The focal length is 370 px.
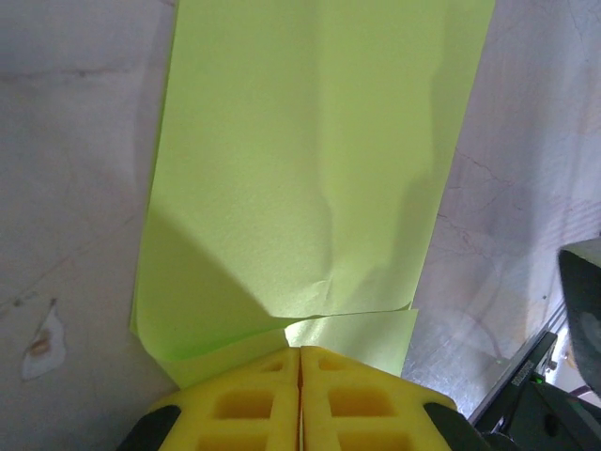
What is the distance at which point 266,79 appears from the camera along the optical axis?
65 millimetres

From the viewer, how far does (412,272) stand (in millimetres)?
126

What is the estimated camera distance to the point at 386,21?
83 millimetres

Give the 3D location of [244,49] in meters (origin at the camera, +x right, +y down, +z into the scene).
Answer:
(-0.008, -0.029, 0.061)

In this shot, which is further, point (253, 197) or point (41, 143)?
point (253, 197)

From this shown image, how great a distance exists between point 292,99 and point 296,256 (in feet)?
0.11

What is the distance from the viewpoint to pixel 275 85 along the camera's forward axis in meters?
0.07

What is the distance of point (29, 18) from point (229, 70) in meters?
0.03

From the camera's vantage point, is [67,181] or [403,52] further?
[403,52]

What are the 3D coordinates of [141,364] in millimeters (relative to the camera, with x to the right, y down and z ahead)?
(-27, 24, 64)

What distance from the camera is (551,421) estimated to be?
0.12 meters

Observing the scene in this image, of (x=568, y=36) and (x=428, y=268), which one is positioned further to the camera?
(x=568, y=36)

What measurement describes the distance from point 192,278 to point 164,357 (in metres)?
0.01

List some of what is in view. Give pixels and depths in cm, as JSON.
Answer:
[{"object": "paper", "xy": [310, 169], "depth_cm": 7.9}]

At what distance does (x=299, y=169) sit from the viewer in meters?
0.08

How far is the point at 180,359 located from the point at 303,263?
0.03 meters

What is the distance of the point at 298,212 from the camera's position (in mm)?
80

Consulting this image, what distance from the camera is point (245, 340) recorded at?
0.260 ft
